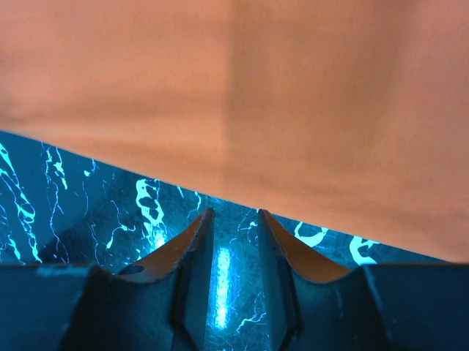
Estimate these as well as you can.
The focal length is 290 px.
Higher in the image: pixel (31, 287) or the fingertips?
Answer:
the fingertips
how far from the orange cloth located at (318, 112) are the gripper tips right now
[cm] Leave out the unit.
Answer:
7.7
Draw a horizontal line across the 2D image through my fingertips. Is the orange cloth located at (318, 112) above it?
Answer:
yes
